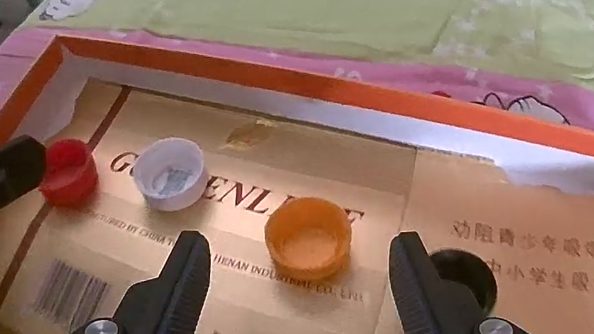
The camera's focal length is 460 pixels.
Which vertical edge of the picture, right or left, is nearest to the white cap at x=168, y=174?
left
If pixels are streamed from the bottom row upward, does the white cap at x=168, y=174 arrive before the orange cap at x=309, y=236?
no
For an observer opposite the camera and looking at it, does the white cap at x=168, y=174 appear to the right of the orange cap at x=309, y=236?
yes
